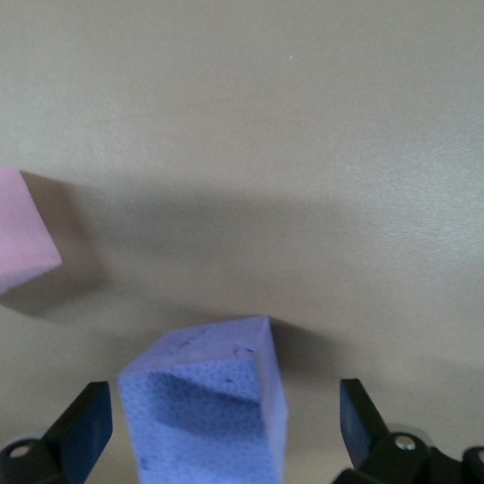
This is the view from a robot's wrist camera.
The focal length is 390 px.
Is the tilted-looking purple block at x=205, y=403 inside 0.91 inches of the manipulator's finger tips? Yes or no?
Yes
